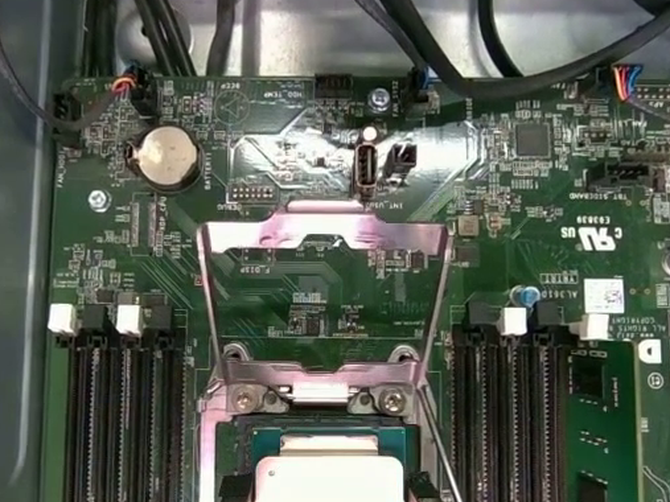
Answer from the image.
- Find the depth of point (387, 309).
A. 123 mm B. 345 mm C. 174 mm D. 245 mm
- C.
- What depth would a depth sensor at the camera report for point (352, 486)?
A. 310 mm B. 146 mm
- B.
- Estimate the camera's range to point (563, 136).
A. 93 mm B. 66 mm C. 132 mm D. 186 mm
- D.
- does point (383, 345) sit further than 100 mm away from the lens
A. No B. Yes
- B.
